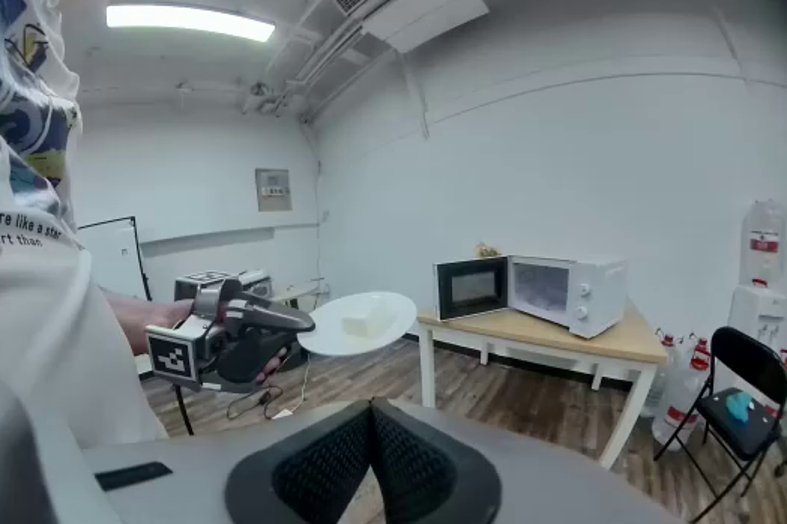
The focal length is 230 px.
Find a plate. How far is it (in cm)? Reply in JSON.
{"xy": [329, 338], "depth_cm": 25.8}
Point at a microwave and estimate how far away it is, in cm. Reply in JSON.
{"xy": [553, 293], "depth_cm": 70.7}
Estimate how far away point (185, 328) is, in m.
0.19
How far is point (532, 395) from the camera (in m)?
1.26
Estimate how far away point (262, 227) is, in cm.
273.4
